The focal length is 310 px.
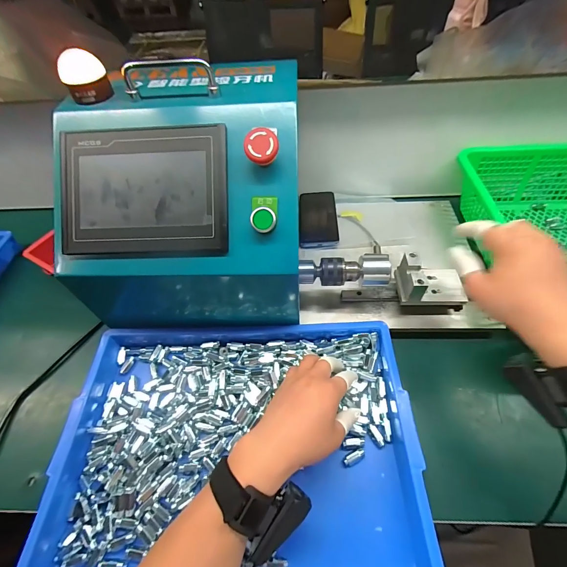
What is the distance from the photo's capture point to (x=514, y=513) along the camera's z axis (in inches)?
14.45

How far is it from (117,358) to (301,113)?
1.778 ft

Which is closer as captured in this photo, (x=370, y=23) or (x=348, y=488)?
(x=348, y=488)

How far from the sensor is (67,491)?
36.4 cm

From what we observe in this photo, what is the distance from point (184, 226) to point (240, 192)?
0.253 ft

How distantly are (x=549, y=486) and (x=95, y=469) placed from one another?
0.537 m

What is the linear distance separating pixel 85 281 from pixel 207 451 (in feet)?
0.919

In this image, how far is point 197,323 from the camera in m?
0.497

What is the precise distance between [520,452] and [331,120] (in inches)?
24.32

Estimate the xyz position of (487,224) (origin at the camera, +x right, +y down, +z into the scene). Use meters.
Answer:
(0.230, -0.067, 0.349)

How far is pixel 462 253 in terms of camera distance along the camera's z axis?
1.207 ft

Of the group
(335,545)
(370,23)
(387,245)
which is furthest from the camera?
(370,23)

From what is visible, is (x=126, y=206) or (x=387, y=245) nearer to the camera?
(x=126, y=206)

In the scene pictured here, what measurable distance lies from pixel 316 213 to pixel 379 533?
0.492 meters

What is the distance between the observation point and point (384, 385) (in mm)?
420

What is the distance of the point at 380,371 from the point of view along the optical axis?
0.434 m

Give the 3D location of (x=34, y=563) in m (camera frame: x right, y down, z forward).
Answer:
(-0.261, 0.294, 0.325)

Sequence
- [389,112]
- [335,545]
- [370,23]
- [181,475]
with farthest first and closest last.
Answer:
[370,23] > [389,112] > [181,475] > [335,545]

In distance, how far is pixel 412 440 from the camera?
361 millimetres

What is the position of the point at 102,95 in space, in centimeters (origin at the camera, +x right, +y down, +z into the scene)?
(-22.6, -23.5, 38.7)

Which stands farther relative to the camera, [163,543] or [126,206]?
[126,206]

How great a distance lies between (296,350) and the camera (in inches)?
18.07

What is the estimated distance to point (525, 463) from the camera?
1.237 ft
